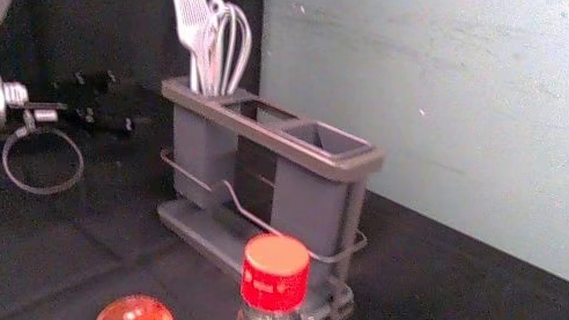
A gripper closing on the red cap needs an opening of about 3 centimeters.
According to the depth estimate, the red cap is 19 centimeters from the camera.
